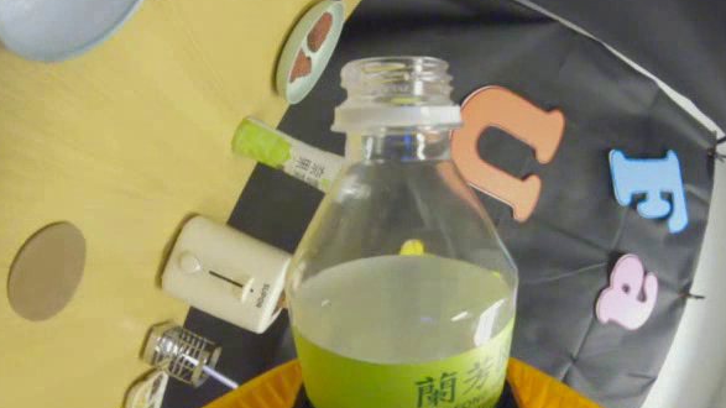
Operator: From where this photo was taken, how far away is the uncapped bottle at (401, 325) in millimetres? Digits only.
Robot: 88
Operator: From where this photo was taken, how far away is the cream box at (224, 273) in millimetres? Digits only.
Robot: 485
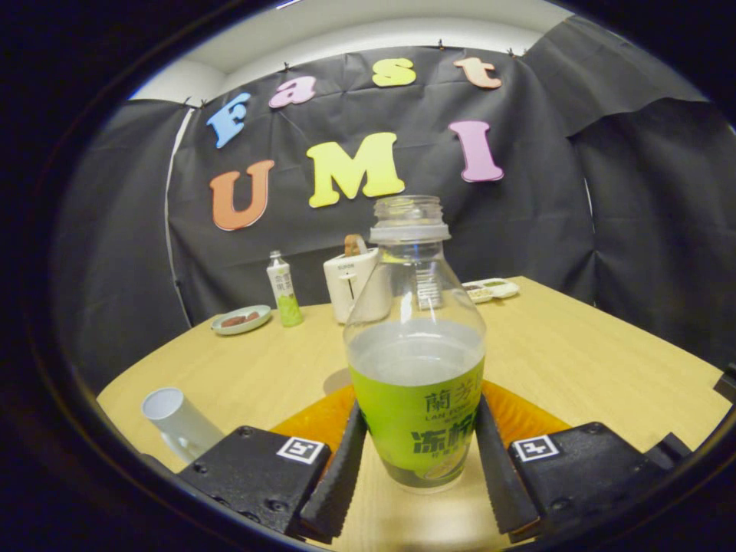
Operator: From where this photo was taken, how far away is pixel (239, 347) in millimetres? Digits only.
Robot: 518
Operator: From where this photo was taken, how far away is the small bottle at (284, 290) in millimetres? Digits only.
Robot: 617
